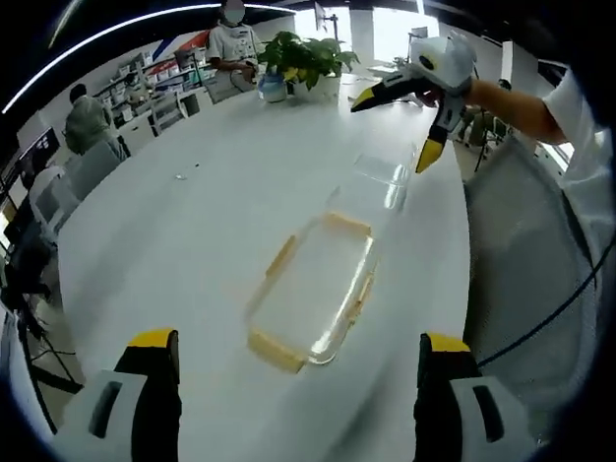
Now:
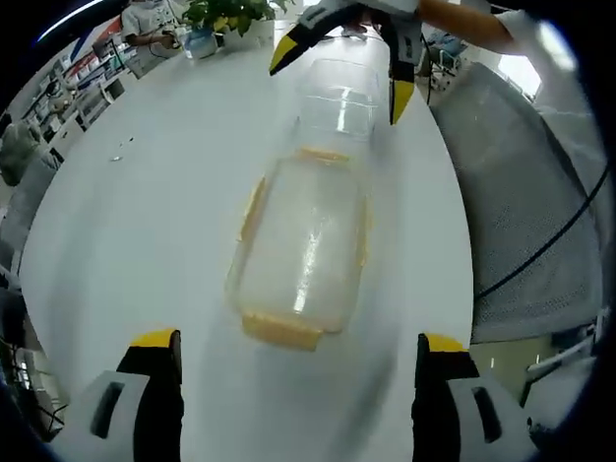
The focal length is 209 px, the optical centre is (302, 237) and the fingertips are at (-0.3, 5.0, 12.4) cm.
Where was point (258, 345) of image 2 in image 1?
[253, 356]
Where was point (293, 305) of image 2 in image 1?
[288, 333]
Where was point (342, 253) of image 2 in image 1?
[341, 305]
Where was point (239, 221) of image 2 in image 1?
[269, 263]
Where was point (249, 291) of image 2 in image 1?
[260, 315]
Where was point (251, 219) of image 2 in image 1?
[278, 263]
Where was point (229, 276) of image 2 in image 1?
[249, 302]
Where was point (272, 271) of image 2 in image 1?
[282, 305]
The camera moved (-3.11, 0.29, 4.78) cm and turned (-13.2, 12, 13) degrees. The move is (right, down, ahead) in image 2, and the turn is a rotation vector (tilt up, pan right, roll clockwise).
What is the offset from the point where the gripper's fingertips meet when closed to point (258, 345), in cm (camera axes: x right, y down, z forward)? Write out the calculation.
Match in image 1: (253, 356)
Lens distortion: too large to triangulate
Estimated depth ≈ 15.5 cm
Right of the camera ≈ -3.7 cm
Down from the camera ≈ 9.0 cm
From the fingertips = (right, down, depth) − fingertips = (-3.7, 9.0, 15.5) − (-0.3, 5.0, 12.4) = (-3.4, 4.0, 3.1) cm
Is that point where the fingertips would close? no
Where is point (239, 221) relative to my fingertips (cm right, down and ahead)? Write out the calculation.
Match in image 1: (269, 263)
Lens distortion: too large to triangulate
Estimated depth ≈ 20.3 cm
Right of the camera ≈ -6.3 cm
Down from the camera ≈ -1.6 cm
From the fingertips = (right, down, depth) − fingertips = (-6.3, -1.6, 20.3) − (-0.3, 5.0, 12.4) = (-6.0, -6.6, 7.9) cm
Is that point where the fingertips would close? no
